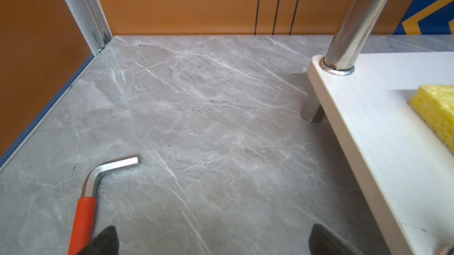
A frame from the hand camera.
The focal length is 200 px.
(1) quick check: the orange-handled hex key located at column 82, row 218 left or right of the tool tip
Solution: Confirmed: left.
(2) How far forward, along the gripper's axis, is the orange-handled hex key located at column 82, row 218 from the tips of the jaws?
Solution: Something like 4.8 cm.
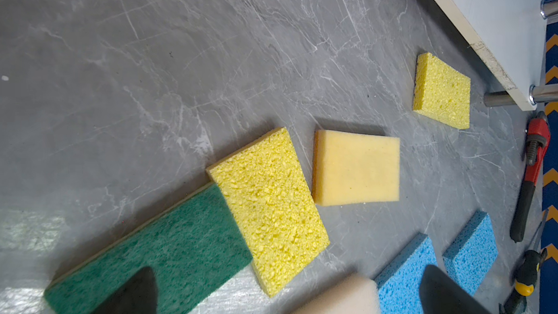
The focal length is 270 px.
(3) quick check: the dark green sponge located at column 162, row 258 left or right of the tool tip
Solution: Confirmed: left.
(4) How far forward, along the gripper's axis, is the dark green sponge located at column 162, row 258 from the tips of the jaws?
Solution: Something like 6.7 cm.
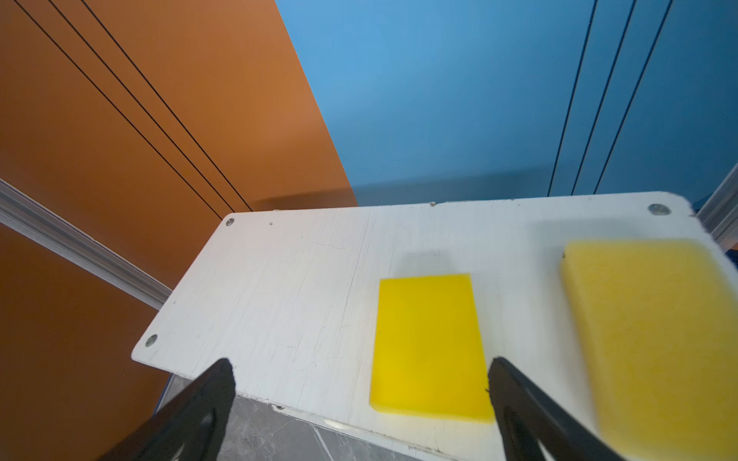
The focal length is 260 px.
(5) quick check: the bright yellow sponge located at column 429, row 343 left or right of the tool tip
Solution: Confirmed: right.
(6) How far forward, along the gripper's axis, is the bright yellow sponge located at column 429, row 343 from the tips of the jaws?
Solution: Something like 5.9 cm.
